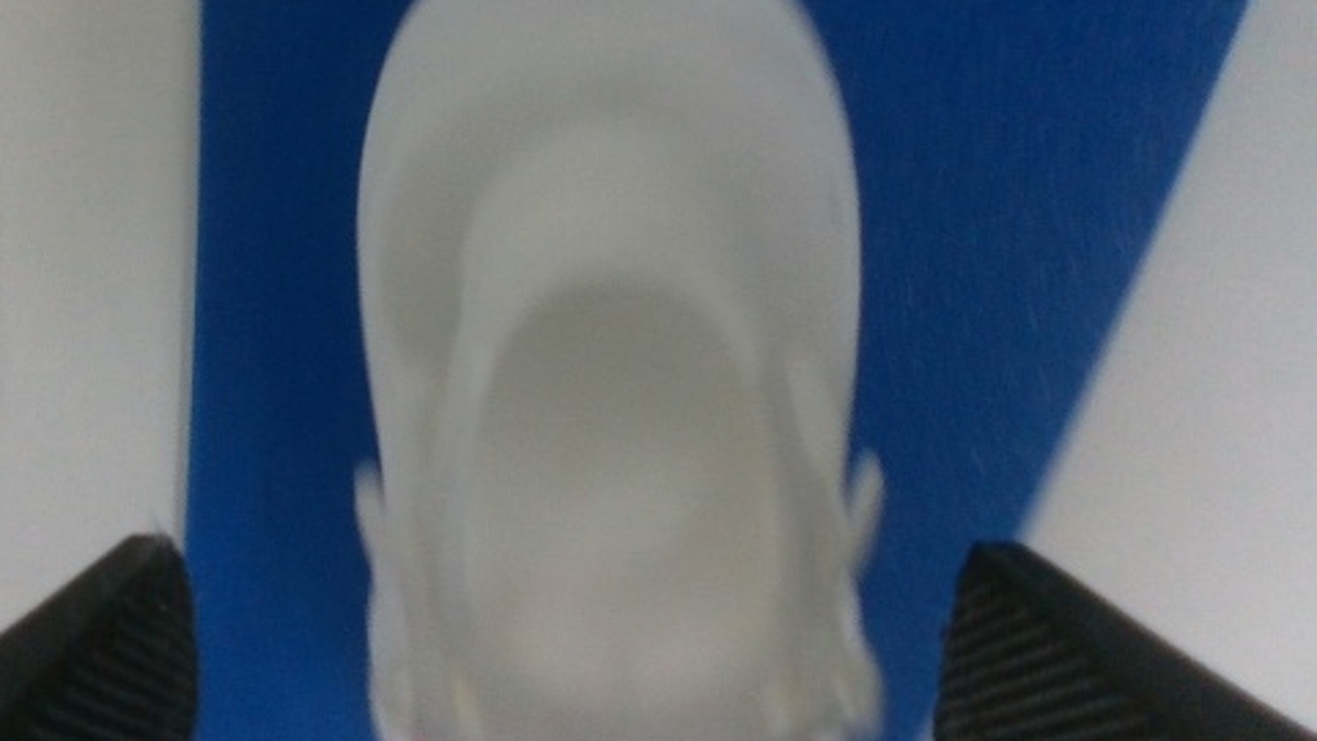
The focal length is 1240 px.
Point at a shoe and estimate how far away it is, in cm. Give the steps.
Pixel: (610, 226)
Edge pixels: (366, 352), (854, 352)
Size in pixels = 854 - 366 = 488 px
Real size ≈ 5.4 cm
Depth = focal length · real size / size in pixels = 1240 · 5.4 / 488 = 13.7 cm
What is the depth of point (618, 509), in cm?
14.5
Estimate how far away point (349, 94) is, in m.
0.129
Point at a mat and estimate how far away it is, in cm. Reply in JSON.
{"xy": [278, 141], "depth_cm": 13.1}
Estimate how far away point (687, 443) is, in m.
0.141
